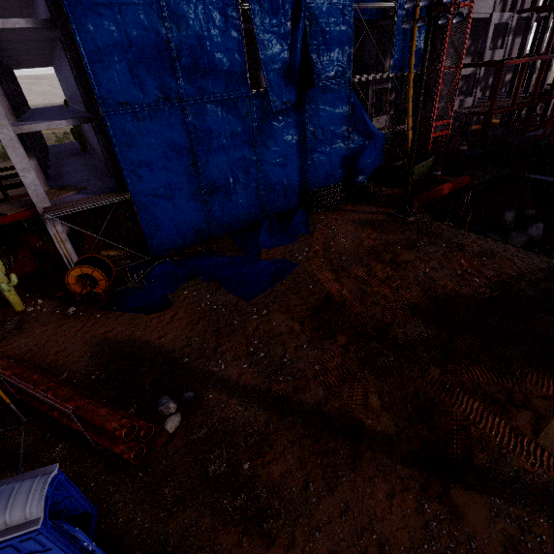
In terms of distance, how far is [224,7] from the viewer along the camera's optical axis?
15.0 meters

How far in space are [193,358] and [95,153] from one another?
22.9 metres

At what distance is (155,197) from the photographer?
17.2 metres

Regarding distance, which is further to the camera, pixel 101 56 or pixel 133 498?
pixel 101 56

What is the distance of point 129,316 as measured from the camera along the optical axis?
14423 millimetres

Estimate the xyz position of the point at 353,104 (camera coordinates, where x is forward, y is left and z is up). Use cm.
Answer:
(2155, -549, 1233)

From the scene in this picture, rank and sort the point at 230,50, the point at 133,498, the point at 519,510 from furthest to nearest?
the point at 230,50 → the point at 133,498 → the point at 519,510

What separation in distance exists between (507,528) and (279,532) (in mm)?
5058

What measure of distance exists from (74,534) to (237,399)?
4.94m

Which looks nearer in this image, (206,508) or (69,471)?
(206,508)

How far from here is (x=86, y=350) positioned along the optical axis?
12852 millimetres

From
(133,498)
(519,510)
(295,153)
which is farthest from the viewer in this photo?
(295,153)

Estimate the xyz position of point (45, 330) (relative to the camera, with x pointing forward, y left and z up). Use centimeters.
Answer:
(1409, 1040, -239)

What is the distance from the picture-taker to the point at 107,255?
19.5 meters

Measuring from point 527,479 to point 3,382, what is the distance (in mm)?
14988

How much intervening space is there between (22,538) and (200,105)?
17.5m

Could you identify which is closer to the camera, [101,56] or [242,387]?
[242,387]

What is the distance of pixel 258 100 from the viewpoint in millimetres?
17931

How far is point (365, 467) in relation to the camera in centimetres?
832

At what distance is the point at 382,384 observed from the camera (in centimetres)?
1041

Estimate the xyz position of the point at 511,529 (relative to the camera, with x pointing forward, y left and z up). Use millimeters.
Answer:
(7014, -5167, -5534)

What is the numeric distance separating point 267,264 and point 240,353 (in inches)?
240

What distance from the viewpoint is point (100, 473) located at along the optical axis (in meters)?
8.83
